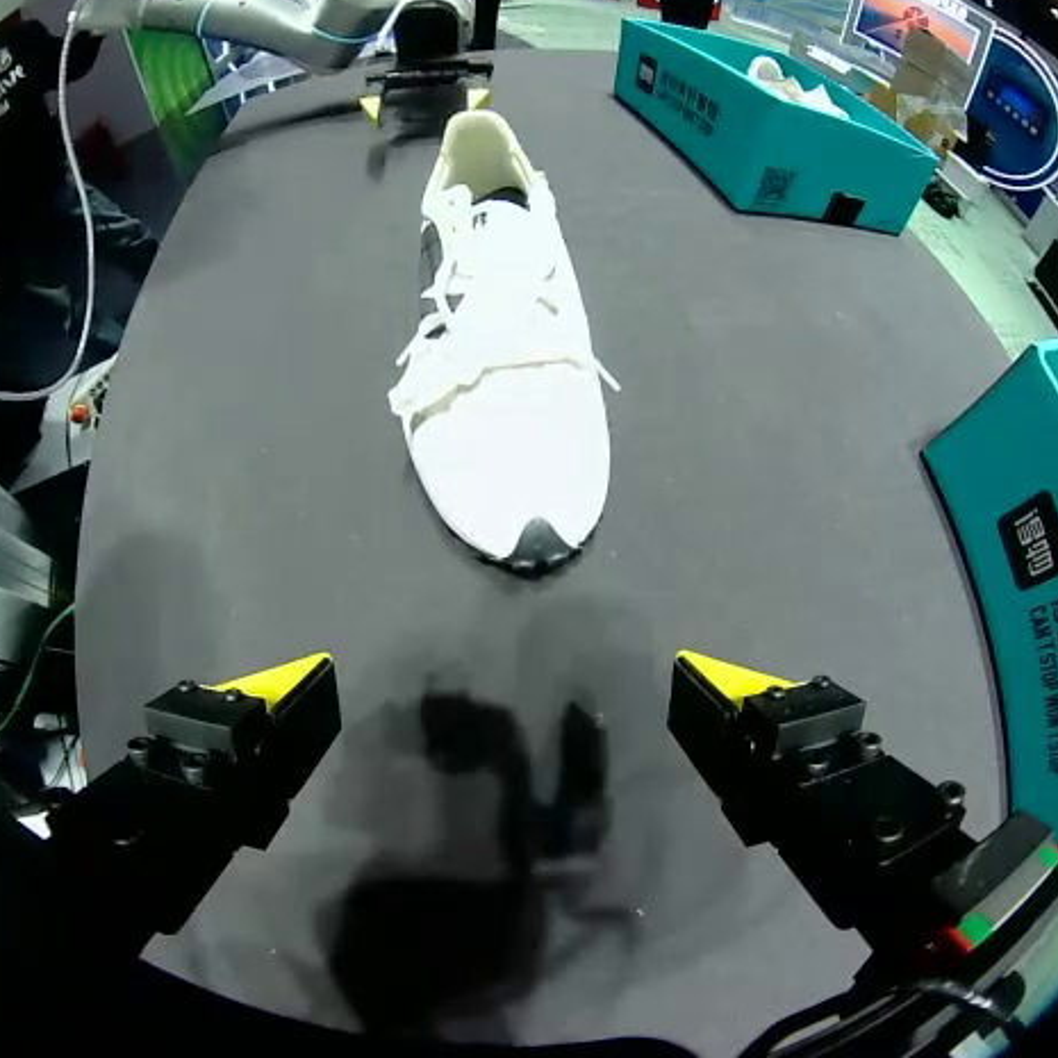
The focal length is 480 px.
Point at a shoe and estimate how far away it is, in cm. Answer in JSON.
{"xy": [497, 399], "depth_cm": 21.0}
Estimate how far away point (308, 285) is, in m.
0.343
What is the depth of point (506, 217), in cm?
23.9
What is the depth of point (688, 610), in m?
0.233
